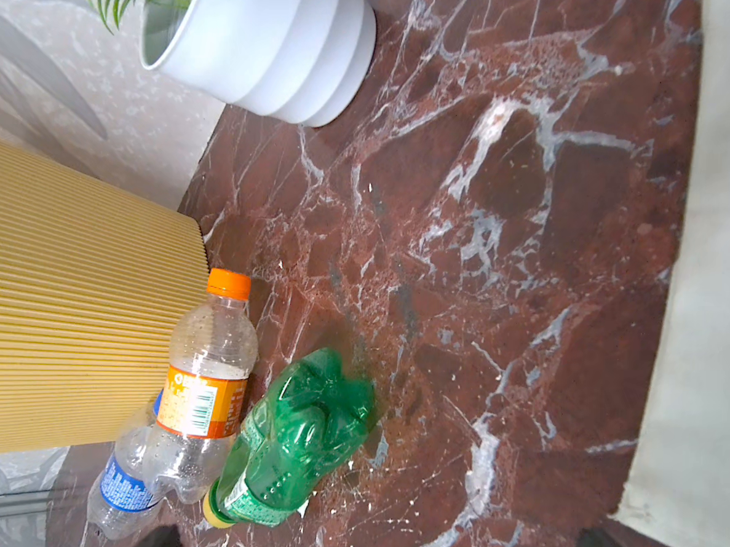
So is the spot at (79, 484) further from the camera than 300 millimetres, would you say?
Yes.
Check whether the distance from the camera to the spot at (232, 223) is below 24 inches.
Yes.
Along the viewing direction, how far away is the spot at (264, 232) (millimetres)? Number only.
359
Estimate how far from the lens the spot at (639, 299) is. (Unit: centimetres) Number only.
14.9
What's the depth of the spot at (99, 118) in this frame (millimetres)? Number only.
478
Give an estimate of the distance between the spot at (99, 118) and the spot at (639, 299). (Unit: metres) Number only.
0.537
